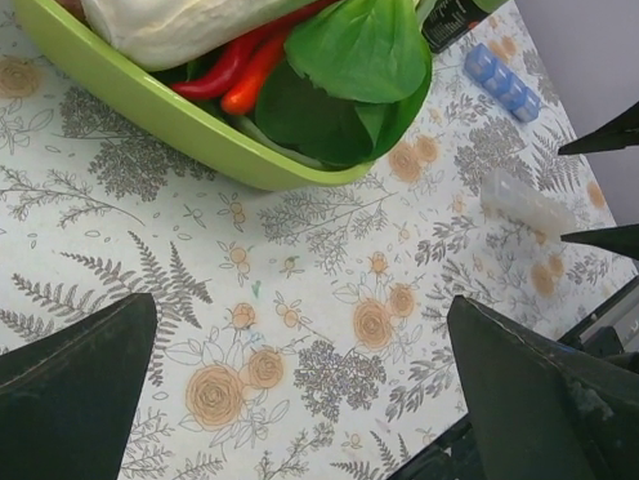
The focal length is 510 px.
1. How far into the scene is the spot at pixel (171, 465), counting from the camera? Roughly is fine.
Roughly 30 centimeters.
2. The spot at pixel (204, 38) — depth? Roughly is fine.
Approximately 28 centimeters.
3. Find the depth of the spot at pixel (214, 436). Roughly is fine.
Roughly 32 centimeters.
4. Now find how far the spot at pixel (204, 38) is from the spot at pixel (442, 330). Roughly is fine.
The distance is about 32 centimeters.
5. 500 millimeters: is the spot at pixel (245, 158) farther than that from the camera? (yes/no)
no
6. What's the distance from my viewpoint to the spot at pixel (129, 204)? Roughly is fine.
Approximately 33 centimeters.
